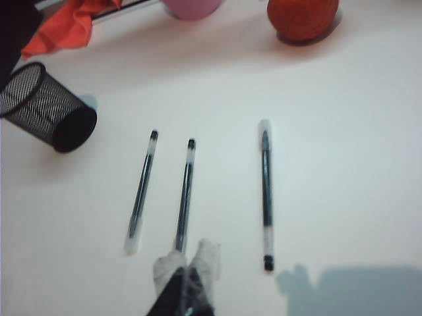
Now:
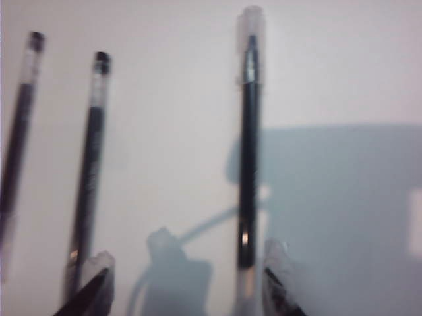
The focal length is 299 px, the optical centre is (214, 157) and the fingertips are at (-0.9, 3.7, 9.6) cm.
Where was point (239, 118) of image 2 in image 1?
[260, 166]
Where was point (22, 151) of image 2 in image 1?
[146, 187]
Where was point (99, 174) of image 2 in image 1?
[191, 194]
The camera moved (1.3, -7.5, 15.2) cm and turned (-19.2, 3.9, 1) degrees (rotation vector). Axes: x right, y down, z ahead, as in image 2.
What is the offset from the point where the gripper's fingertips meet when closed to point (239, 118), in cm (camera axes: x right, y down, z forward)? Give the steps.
Match in image 1: (260, 166)
Lens distortion: small
Corrected for the turn = (260, 166) rotated by (19.2, -3.9, -1) degrees = (240, 63)
Disparity in y = 63 - 118 = -55 px
Pixels from centre = 63 - 157 = -94 px
Depth = (focal length * move down - pixels from centre * move ahead) / disparity = (299 * (-7.5) - (-94) * 15.2) / (-55) = (-2242.5 - (-1428.8)) / (-55) = -813.7 / (-55) = 14.8 cm
Right of the camera = (x - centre x) * depth / focal length = (239 - 214) * 14.8 / 299 = 1.2 cm
Down from the camera = (y - centre y) * depth / focal length = (118 - 157) * 14.8 / 299 = -1.9 cm
Offset = (right, down, depth) - fingertips = (1.2, -1.9, 14.8) - (-0.9, 3.7, 9.6) = (2.1, -5.6, 5.2) cm
Between the fingers? no
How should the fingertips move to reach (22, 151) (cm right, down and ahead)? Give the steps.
Match in image 1: (146, 187)
Lens distortion: small
Corrected for the turn = (146, 187) rotated by (19.2, -3.9, -1) degrees = (122, 86)
Disparity in x = 122 - 22 = 100 px
Pixels from centre = 122 - 214 = -92 px
Depth = (focal length * move right - pixels from centre * move ahead) / disparity = (299 * 1.3 - (-92) * 15.2) / 100 = (388.7 - (-1398.4)) / 100 = 1787.1 / 100 = 17.9 cm
Right of the camera = (x - centre x) * depth / focal length = (22 - 214) * 17.9 / 299 = -11.5 cm
Down from the camera = (y - centre y) * depth / focal length = (151 - 157) * 17.9 / 299 = -0.4 cm
Offset = (right, down, depth) - fingertips = (-11.5, -0.4, 17.9) - (-0.9, 3.7, 9.6) = (-10.6, -4.1, 8.3) cm
Between the fingers? no
